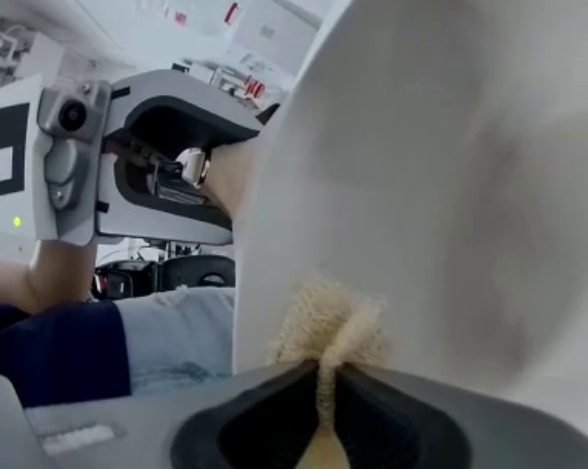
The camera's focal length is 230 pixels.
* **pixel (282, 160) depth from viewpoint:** 0.12 meters
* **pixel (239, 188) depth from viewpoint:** 0.14 meters
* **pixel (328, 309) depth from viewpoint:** 0.11 meters
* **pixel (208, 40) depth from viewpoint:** 1.64 meters
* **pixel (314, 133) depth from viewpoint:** 0.11 meters
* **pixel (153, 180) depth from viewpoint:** 0.16 meters
